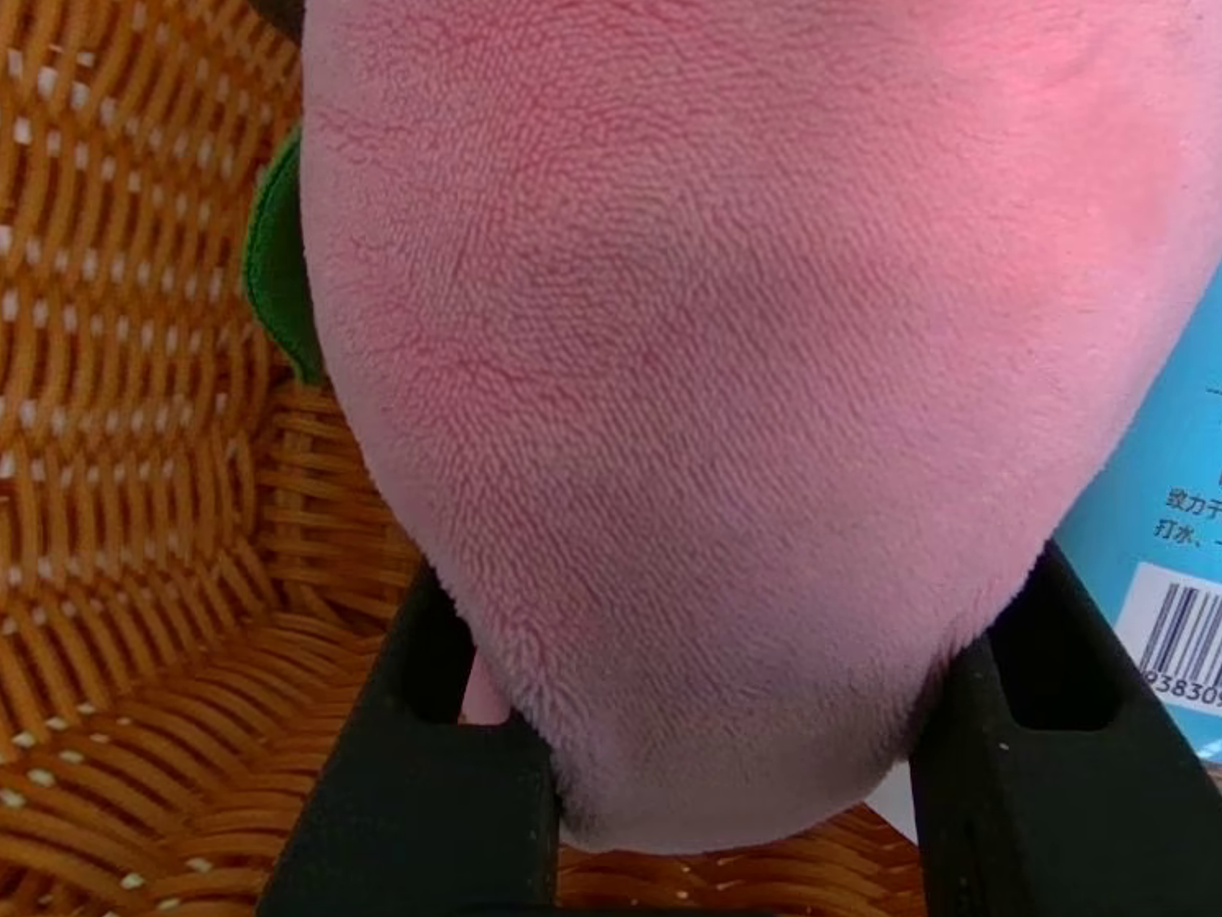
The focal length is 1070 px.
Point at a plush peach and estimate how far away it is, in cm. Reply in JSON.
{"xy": [763, 269], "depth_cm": 6.7}
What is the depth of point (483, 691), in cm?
8.3
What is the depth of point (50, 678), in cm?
15.3
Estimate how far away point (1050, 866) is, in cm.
6.5
